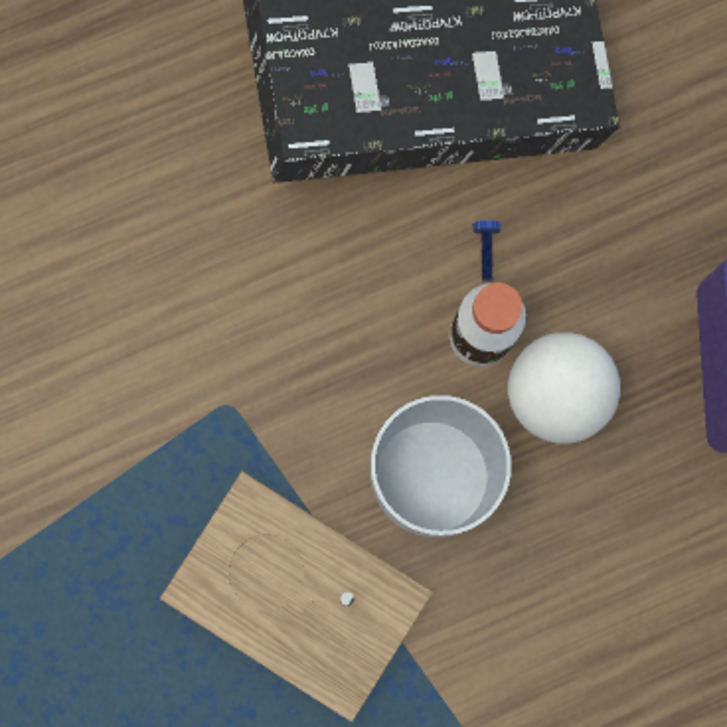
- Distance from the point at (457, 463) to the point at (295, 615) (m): 0.149
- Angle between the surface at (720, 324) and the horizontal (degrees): 89
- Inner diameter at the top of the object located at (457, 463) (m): 0.083
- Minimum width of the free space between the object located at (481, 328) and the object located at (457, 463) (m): 0.037
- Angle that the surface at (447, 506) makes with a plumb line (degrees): 90
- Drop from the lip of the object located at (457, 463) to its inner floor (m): 0.074
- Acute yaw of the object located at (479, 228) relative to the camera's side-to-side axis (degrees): 90
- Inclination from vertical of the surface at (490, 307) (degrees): 90
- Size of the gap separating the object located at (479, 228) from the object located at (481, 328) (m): 0.015
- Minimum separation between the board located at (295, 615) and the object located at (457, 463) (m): 0.025
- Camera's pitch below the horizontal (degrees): 80
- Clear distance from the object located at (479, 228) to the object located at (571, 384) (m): 0.056
